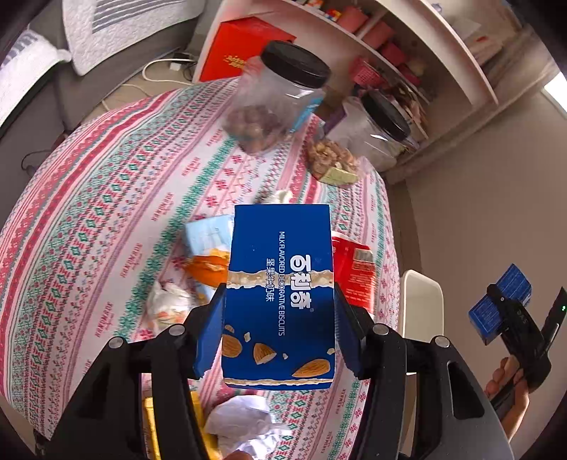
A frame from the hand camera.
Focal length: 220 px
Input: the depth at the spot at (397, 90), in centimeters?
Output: about 65.7 centimeters
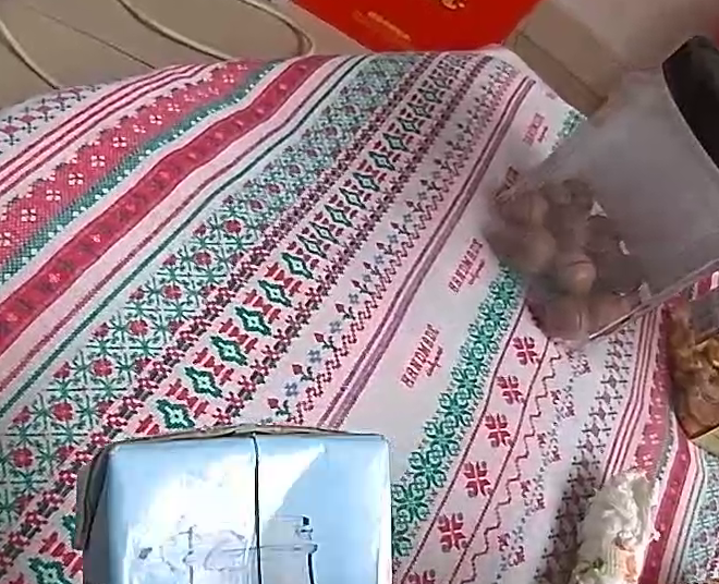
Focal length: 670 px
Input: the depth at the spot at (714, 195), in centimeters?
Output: about 26.3 centimeters
